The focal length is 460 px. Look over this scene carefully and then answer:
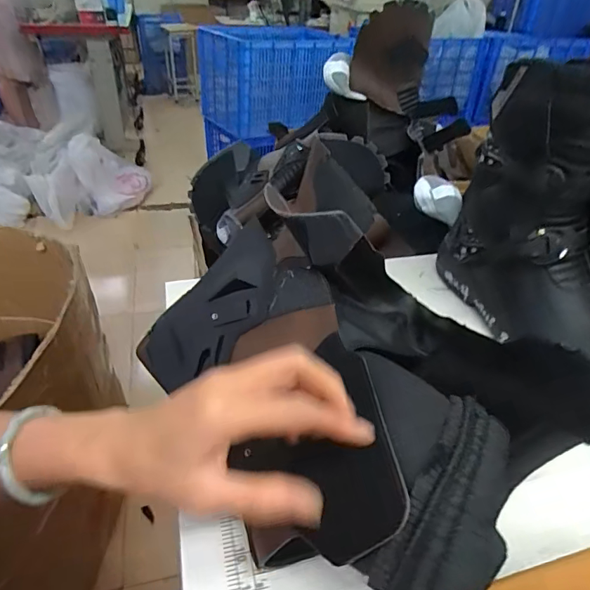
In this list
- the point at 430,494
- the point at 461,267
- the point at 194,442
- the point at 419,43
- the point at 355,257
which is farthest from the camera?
the point at 419,43

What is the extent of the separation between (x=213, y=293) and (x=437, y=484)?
0.763 ft

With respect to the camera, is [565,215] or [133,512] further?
[133,512]

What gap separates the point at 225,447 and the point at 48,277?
984mm

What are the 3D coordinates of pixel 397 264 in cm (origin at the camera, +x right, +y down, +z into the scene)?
(14.8, -4.3, 67.2)

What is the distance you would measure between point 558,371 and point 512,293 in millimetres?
221

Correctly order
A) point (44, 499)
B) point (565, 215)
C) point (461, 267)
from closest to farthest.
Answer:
point (44, 499)
point (565, 215)
point (461, 267)

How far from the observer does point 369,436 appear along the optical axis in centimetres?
24.6

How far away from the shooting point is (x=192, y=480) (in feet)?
0.739

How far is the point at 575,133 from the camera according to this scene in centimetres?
41.7

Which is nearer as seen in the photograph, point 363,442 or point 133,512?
point 363,442

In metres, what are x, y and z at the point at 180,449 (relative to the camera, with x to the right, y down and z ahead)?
(-0.058, 0.079, 0.231)

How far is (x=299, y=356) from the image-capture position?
0.820 ft

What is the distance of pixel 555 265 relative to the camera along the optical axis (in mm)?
473

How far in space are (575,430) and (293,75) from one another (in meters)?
2.707

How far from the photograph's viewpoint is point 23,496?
11.21 inches

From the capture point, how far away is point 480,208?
21.25 inches

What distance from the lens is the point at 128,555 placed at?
1.144m

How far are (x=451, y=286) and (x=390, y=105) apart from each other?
21.01 inches

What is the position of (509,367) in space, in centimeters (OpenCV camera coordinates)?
(15.2, 5.2, 32.6)

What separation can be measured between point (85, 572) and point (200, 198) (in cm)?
91.5

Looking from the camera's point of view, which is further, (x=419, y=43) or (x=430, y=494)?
(x=419, y=43)

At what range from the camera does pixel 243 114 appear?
2.764 m
